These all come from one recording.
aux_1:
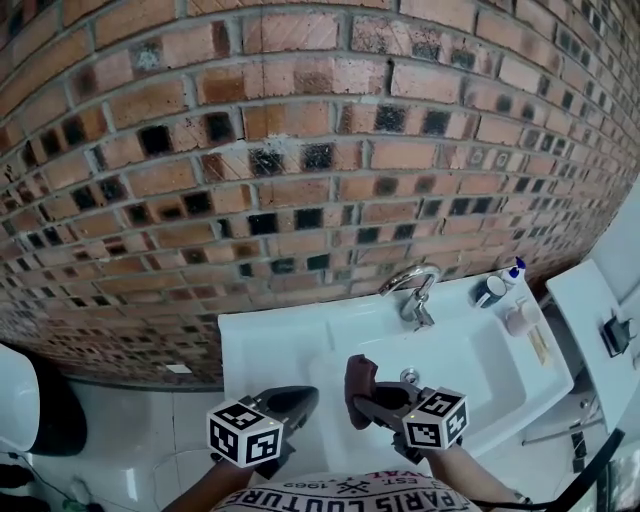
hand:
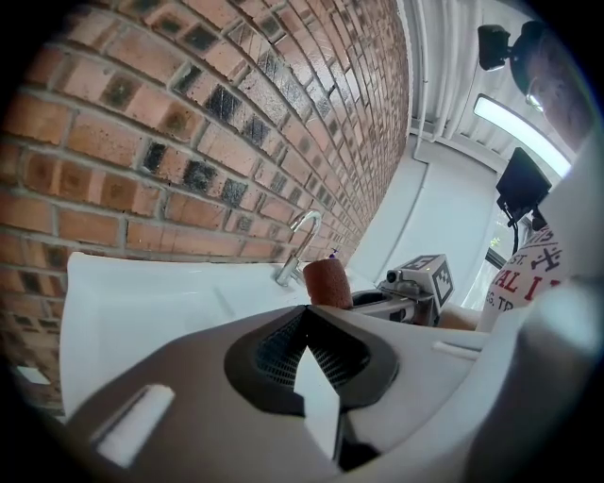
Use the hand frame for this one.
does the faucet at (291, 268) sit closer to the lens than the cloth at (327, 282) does No
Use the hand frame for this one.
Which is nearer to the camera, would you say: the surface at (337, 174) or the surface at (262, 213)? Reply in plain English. The surface at (262, 213), it seems.
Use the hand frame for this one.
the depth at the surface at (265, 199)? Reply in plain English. The depth is 33.0 centimetres.
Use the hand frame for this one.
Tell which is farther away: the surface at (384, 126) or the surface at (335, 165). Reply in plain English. The surface at (384, 126) is the farther one.
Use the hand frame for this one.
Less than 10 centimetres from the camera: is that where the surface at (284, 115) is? No
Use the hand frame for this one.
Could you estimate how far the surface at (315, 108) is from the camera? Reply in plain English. Depth: 28.1 centimetres.
